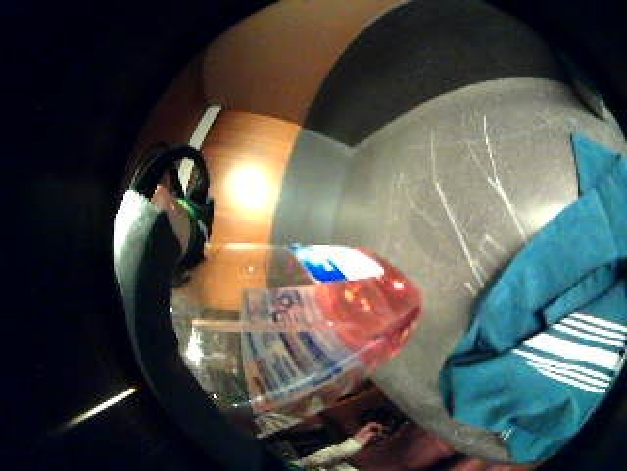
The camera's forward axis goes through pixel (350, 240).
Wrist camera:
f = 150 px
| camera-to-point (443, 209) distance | 21.3cm |
